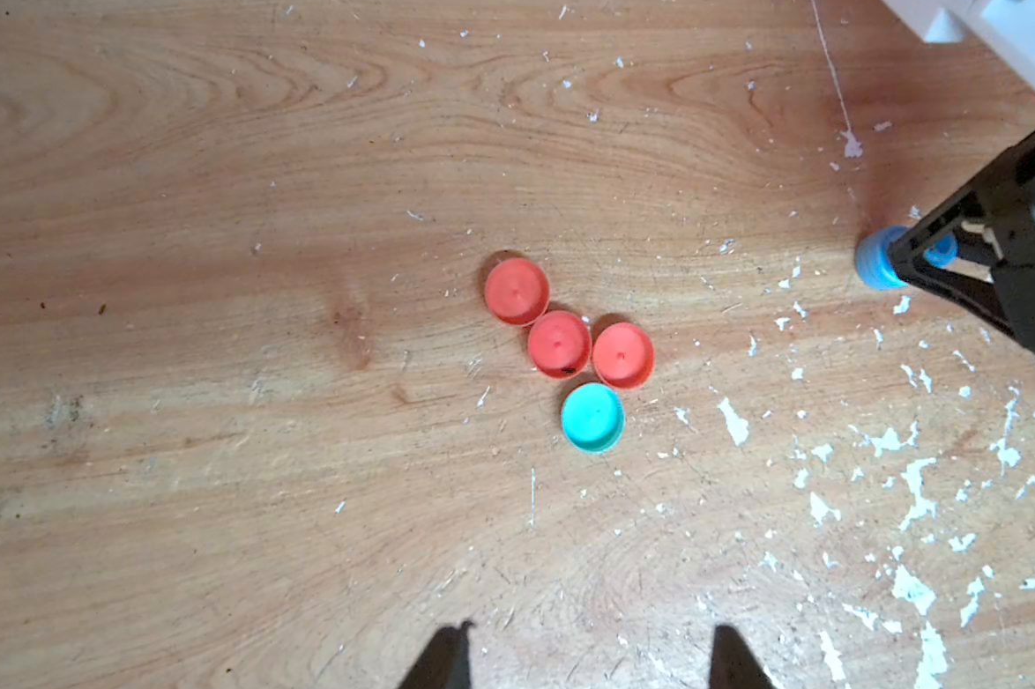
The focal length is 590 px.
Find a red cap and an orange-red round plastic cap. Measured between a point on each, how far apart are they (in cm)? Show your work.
Red cap: at (622, 357), depth ≈ 25.2 cm
Orange-red round plastic cap: at (558, 343), depth ≈ 24.8 cm
Difference across the image ≈ 2.8 cm
Depth difference = 25.2 − 24.8 = 0.4 cm
Total distance = √(difference across the image² + depth difference²) = √(2.8² + 0.4²) = 2.8 cm
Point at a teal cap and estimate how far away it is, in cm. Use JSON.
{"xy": [593, 416], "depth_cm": 24.6}
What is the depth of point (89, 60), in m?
0.229
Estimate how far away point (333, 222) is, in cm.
24.0
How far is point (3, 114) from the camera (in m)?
0.221
